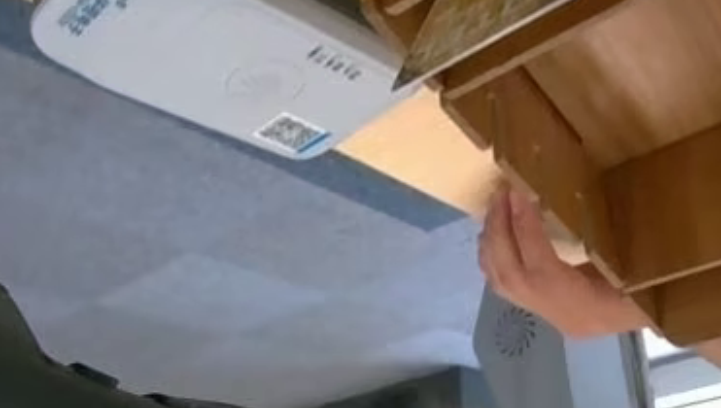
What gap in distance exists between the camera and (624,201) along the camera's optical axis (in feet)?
1.04

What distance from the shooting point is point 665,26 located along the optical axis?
0.28 meters

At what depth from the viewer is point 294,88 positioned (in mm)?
354

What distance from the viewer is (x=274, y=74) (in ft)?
1.14

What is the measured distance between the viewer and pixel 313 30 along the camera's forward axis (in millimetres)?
324

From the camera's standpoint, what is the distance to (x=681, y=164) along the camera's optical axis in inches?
11.98

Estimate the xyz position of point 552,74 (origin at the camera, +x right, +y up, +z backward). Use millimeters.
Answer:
(71, 47, -303)

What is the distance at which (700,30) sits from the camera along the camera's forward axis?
0.28 m

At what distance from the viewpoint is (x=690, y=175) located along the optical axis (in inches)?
11.79

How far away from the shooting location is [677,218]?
296mm

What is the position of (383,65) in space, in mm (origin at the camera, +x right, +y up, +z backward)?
(11, 54, -340)
